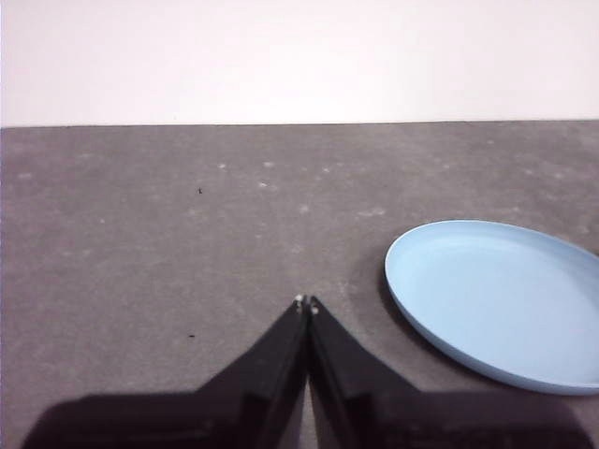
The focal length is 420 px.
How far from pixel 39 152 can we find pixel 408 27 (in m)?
0.617

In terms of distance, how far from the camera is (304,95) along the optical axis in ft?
2.506

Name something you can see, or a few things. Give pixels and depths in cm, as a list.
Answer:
- plate (496,299): 34.9 cm

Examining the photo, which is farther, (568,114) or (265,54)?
(568,114)

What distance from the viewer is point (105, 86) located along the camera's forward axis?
0.691 meters

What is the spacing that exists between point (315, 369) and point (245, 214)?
370 mm

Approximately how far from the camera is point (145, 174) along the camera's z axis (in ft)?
1.780

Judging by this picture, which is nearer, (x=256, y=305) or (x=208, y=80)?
(x=256, y=305)

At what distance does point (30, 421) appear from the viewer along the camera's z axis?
23.6 cm

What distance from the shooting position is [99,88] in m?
0.690

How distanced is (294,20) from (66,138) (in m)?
0.404

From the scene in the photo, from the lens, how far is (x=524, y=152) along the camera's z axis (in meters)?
0.700

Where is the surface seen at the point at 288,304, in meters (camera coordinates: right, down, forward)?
(-0.014, 0.063, 0.337)

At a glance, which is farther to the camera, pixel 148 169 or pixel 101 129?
pixel 101 129

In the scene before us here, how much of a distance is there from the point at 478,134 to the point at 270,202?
475 millimetres

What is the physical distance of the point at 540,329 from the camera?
0.320 meters

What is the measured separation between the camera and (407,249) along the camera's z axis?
393 mm

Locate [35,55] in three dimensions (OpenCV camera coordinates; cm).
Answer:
(-41.5, -26.0, 65.0)
